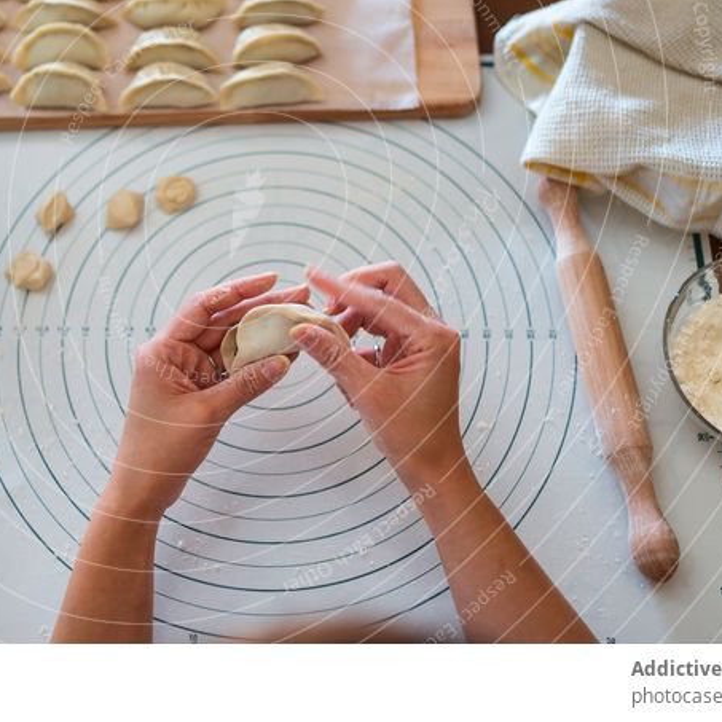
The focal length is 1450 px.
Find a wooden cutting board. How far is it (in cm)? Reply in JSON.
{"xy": [427, 16], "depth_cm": 92.3}
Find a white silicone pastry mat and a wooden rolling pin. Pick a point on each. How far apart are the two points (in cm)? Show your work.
White silicone pastry mat: pixel (294, 466), depth ≈ 80.6 cm
Wooden rolling pin: pixel (611, 380), depth ≈ 80.6 cm
Offset in the image plane ≈ 18.3 cm
Depth offset = 80.6 - 80.6 = 0.0 cm
Distance = √(offset in the image plane² + depth offset²) = √(18.3² + 0.0²) = 18.3 cm
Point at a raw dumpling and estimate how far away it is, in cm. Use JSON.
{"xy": [271, 333], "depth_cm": 75.9}
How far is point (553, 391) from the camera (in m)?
0.816
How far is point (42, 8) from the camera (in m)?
0.919
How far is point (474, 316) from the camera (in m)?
0.839
